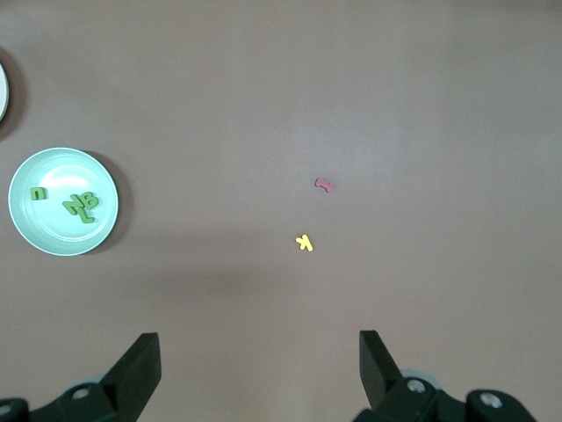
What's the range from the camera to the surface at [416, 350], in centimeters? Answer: 63.5 centimeters
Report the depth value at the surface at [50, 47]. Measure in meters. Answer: 0.574 meters
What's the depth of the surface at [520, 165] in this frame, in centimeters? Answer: 60.0 centimeters
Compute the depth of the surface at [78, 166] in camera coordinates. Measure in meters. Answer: 0.588 meters
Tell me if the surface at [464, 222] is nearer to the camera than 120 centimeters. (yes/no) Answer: Yes
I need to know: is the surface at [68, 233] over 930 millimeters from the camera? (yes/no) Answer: No
